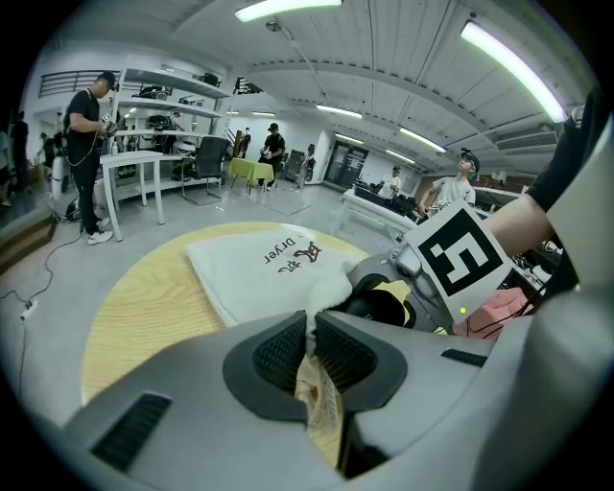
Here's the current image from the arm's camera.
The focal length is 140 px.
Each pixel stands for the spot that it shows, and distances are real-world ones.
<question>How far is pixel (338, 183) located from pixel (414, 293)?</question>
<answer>I'd say 6.72 m.</answer>
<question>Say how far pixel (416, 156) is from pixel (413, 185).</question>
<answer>Somewhere around 1.25 m.</answer>
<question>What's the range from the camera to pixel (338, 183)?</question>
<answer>Close to 6.18 m.</answer>
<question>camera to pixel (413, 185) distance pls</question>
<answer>About 5.31 m from the camera.</answer>
